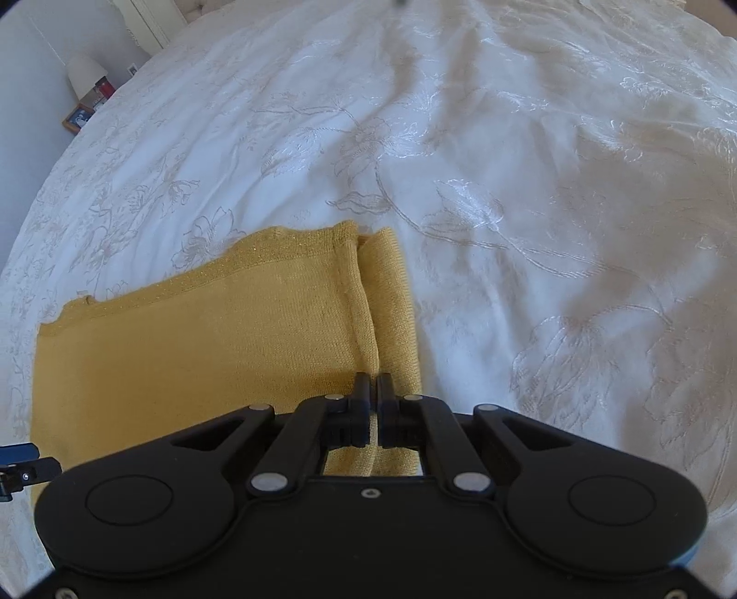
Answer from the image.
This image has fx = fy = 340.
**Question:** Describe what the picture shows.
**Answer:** A black gripper is positioned over a folded yellow cloth lying on a white bedspread with an embroidered floral pattern, with a lamp and picture frame in the far corner.

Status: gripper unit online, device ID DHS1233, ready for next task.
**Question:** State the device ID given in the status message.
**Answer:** DHS1233

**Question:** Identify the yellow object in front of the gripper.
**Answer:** It is a folded piece of yellow knitted fabric, possibly a garment or towel.

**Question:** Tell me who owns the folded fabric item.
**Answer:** I can't tell who owns it from the photo.

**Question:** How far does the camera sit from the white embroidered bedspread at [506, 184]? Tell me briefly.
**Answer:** Roughly 180 mm.

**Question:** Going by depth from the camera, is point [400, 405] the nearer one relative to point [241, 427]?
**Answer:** No

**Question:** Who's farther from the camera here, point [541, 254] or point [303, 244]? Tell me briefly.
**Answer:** I think point [303, 244].

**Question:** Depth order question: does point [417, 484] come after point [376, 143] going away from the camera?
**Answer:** No

